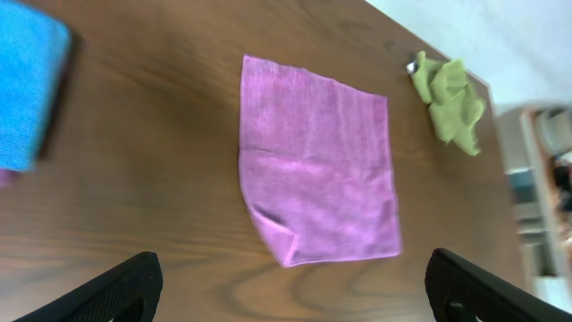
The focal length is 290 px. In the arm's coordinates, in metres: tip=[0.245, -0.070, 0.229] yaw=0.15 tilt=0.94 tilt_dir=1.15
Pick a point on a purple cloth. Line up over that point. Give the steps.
Purple cloth: at (316, 169)
Going straight down, the gripper lands at: (139, 251)
Offset right in the picture ≈ 0.223 m
Offset up in the picture ≈ 0.117 m
Picture right, in the arm's axes = (cos(yaw), sin(yaw)) = (cos(0.15), sin(0.15)) = (0.989, 0.149)
Picture up, in the arm's axes = (-sin(yaw), cos(yaw)) = (-0.149, 0.989)
Move = offset right × picture right + offset up × picture up = 0.223 × (0.989, 0.149) + 0.117 × (-0.149, 0.989) = (0.203, 0.149) m
Goal = tip + move = (0.245, -0.070) + (0.203, 0.149) = (0.448, 0.079) m
Distance to move = √(0.203² + 0.149²) = 0.252 m
Lined up before the move (within 0.02 m)? 0.252 ≥ 0.02, so no
